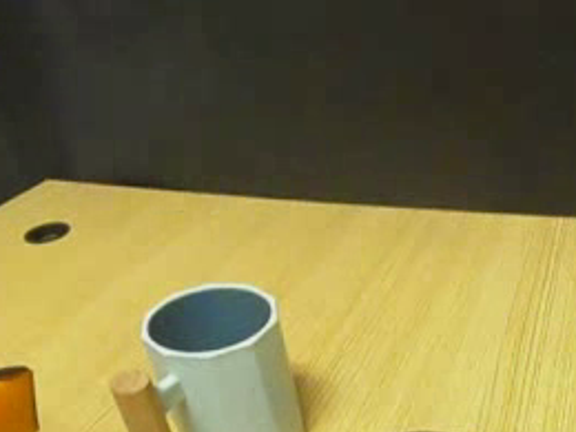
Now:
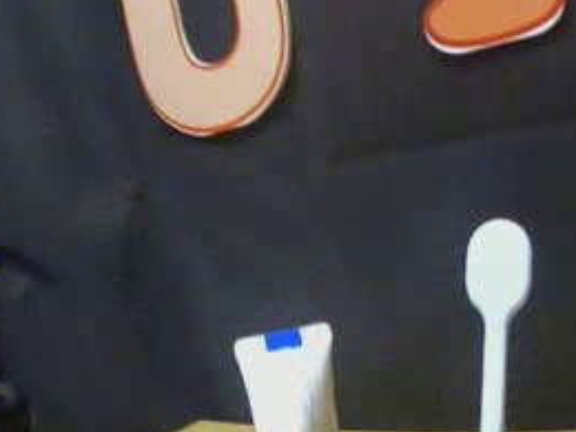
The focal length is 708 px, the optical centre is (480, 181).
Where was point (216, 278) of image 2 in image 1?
[75, 40]
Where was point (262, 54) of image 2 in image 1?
out of view
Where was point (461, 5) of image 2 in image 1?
out of view
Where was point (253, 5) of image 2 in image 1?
out of view
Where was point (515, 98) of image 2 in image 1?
out of view
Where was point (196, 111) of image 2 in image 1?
out of view
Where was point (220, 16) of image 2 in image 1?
out of view
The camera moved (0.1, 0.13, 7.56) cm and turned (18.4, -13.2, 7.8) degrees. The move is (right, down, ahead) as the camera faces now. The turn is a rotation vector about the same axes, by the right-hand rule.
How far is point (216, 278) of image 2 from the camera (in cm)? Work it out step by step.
Match in image 1: (75, 40)
Lens distortion: too large to triangulate
Depth ≈ 75.3 cm
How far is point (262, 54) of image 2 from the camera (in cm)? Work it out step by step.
Match in image 1: out of view, so can't triangulate
Depth ≈ 66.2 cm
